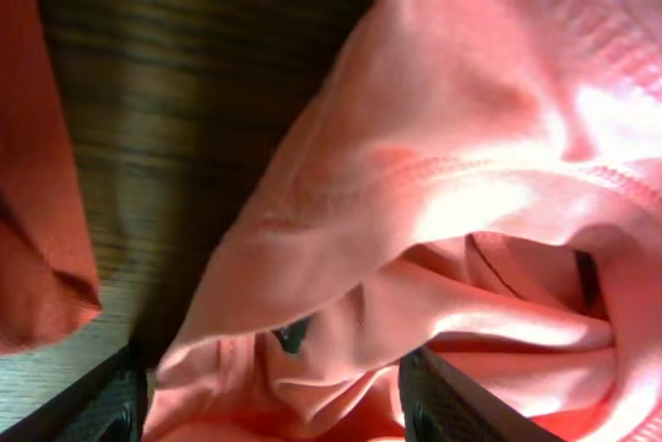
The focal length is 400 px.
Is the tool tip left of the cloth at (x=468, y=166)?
Yep.

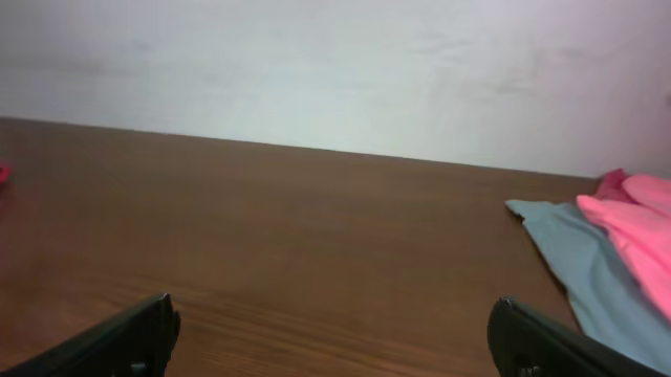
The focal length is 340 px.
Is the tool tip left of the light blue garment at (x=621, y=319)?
Yep.

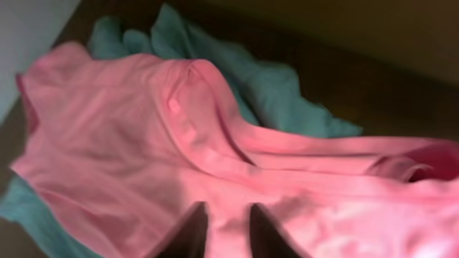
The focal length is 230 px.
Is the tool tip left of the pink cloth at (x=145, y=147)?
Nope.

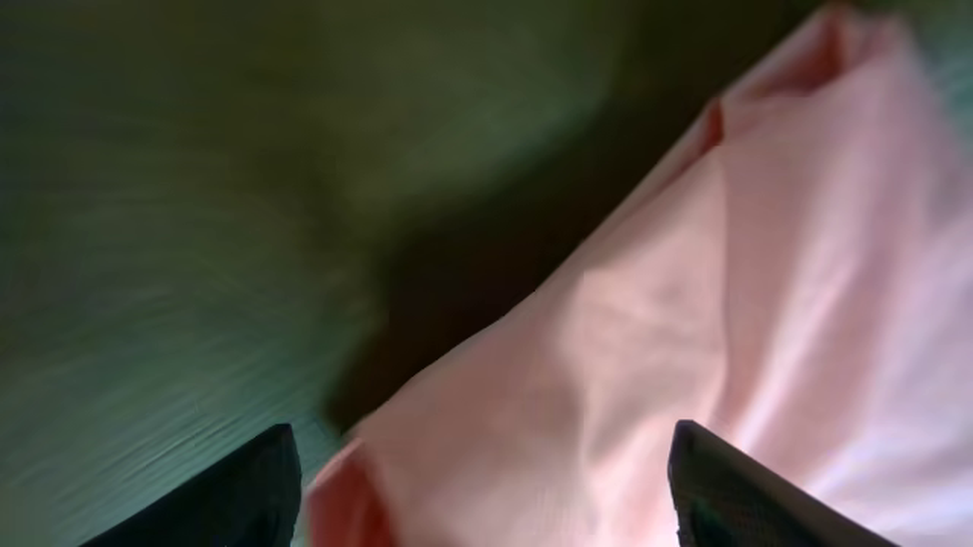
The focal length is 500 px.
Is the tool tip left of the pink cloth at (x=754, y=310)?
Yep.

